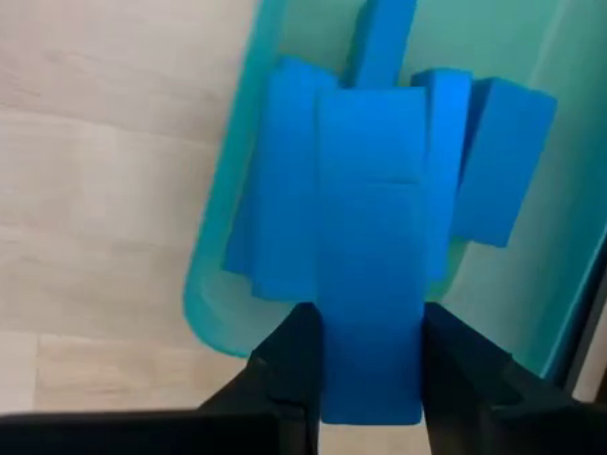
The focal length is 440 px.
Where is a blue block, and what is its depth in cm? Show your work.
Position in the image: (510, 117)
Edges: (478, 242), (517, 85)
Size in pixels = sqrt((517 - 478)^2 + (242 - 85)^2) = 162 px
Actual size ≈ 6.0 cm
Distance = focal length * actual size / size in pixels = 440 * 6.0 / 162 = 16.3 cm
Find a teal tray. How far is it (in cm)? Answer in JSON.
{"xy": [598, 52], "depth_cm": 18.8}
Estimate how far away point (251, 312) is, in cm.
20.2
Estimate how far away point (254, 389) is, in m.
0.064
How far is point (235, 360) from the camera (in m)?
0.207
